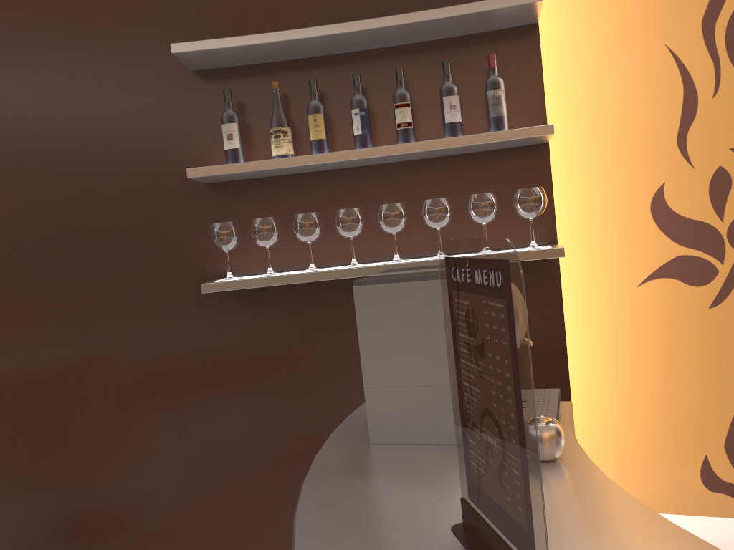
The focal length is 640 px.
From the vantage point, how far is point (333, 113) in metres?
2.52

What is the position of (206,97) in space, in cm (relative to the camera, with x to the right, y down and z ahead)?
(-64, -71, 253)

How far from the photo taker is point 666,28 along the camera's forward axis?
9.53 ft

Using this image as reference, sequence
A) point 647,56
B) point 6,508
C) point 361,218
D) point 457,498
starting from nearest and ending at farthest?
point 457,498, point 361,218, point 6,508, point 647,56

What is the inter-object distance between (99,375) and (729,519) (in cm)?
292

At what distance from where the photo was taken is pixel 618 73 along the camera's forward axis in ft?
9.84

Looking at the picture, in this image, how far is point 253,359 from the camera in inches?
102

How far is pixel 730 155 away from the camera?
2864 mm

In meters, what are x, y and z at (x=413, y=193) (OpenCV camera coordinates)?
(0.19, -0.32, 2.51)

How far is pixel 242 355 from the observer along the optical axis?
260 cm

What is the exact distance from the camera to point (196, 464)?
262 centimetres

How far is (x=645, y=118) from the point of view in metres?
2.98

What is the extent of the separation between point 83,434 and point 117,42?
1568mm

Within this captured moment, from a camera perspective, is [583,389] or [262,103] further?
[583,389]

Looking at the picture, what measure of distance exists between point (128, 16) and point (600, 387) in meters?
2.72

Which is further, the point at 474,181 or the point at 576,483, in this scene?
the point at 474,181

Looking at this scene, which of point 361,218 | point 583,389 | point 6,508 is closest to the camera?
point 361,218

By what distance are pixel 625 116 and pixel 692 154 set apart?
35 cm

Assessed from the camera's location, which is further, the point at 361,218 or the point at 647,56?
the point at 647,56

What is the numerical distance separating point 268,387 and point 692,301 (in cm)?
199

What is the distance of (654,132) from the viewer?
9.74 ft

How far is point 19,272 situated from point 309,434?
1.32 meters

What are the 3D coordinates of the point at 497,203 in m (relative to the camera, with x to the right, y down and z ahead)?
(0.48, -0.26, 2.32)
